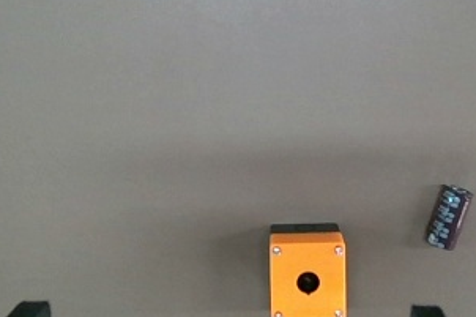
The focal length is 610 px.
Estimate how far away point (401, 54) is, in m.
0.61
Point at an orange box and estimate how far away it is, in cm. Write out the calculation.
Location: (306, 253)
Edge pixels: (270, 272), (345, 272)
Size in pixels = 345 − 270 = 75 px
Physical size ≈ 7.2 cm
Depth = focal length × physical size ÷ size in pixels = 610 × 7.2 ÷ 75 = 58.6 cm
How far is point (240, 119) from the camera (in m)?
0.62
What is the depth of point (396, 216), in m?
0.63
